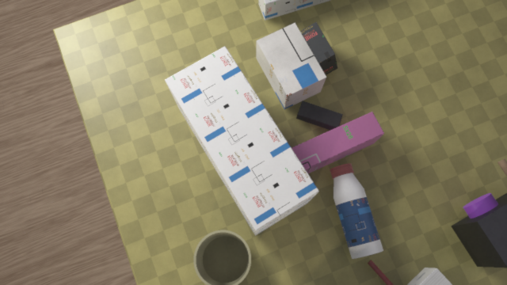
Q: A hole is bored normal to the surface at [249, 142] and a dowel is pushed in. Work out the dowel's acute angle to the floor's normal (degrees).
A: around 0°
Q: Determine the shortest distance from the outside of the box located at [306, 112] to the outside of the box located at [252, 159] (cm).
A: around 5.2 centimetres
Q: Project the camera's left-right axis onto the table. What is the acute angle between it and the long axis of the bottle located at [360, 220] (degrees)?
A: around 75°
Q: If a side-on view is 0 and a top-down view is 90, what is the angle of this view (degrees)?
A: around 76°
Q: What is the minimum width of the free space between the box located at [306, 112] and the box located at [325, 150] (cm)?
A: around 0.4 centimetres
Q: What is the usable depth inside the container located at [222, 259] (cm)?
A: around 6.0 centimetres
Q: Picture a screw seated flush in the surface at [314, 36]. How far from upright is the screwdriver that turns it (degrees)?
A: around 15°
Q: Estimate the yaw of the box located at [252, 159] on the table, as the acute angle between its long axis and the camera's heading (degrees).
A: around 32°
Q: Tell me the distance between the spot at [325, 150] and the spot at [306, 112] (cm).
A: around 7.6 centimetres
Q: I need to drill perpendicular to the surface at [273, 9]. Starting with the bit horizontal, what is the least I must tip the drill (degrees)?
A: around 0°
